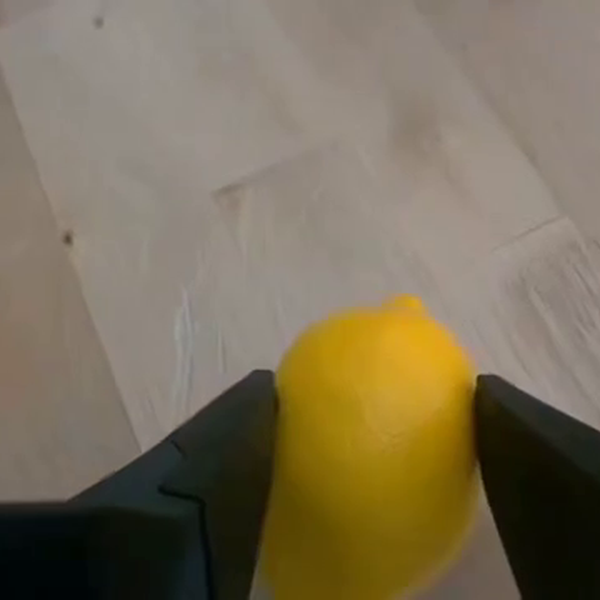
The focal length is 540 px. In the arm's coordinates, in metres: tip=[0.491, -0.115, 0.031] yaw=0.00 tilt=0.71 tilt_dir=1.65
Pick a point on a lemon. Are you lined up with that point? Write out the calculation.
Lemon: at (375, 449)
Going straight down, the gripper lands at: (383, 394)
Offset right in the image ≈ -0.002 m
Offset up in the image ≈ -0.012 m
Image right, in the arm's axes = (cos(yaw), sin(yaw)) = (cos(0.00), sin(0.00)) = (1.000, 0.000)
Image up, in the arm's axes = (-sin(yaw), cos(yaw)) = (0.000, 1.000)
Move = offset right · image right + offset up · image up = -0.002 · (1.000, 0.000) + (-0.012) · (0.000, 1.000) = (-0.002, -0.012) m
Goal = tip + move = (0.491, -0.115) + (-0.002, -0.012) = (0.489, -0.127) m
Distance to move = √((-0.002)² + (-0.012)²) = 0.012 m
Lined up (within 0.02 m)? 0.012 < 0.02, so yes
